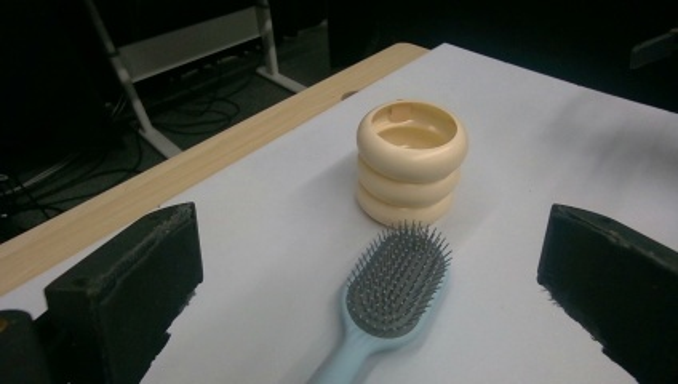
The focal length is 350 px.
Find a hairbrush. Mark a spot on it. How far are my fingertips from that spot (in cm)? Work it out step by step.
Where the fingertips would meet: pixel (368, 215), depth ≈ 11.4 cm
Hairbrush: pixel (398, 276), depth ≈ 28.7 cm
Forward = object depth − fingertip depth = 28.7 − 11.4 = 17.3 cm
Right of the fingertips ≈ 4.0 cm
Down from the fingertips ≈ 6.2 cm
Straight-line distance = √(forward² + right² + down²) = √(17.3² + 4.0² + 6.2²) = 18.8 cm
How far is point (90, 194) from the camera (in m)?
1.369
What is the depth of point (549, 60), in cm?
63.8
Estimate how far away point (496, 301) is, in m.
0.304
